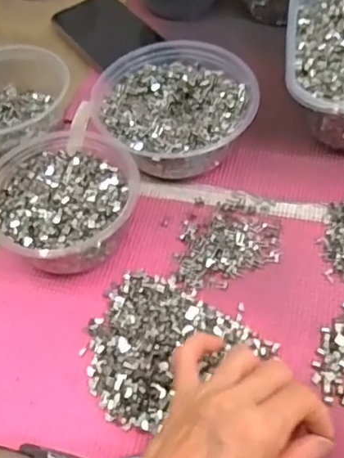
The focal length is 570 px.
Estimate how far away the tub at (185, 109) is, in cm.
50.4
